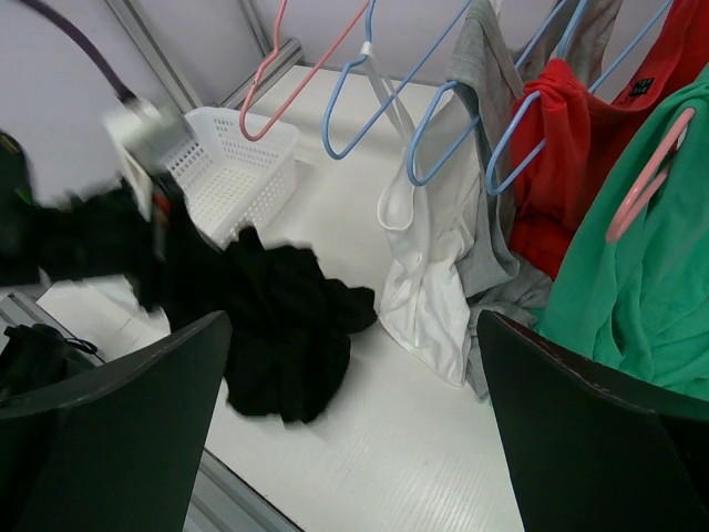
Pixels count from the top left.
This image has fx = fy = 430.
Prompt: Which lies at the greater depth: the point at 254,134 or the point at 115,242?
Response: the point at 254,134

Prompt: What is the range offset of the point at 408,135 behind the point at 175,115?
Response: 2.5 inches

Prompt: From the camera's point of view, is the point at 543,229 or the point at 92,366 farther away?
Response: the point at 92,366

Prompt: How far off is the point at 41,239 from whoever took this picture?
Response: 11.1 inches

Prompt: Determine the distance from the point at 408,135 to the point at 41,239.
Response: 10.8 inches

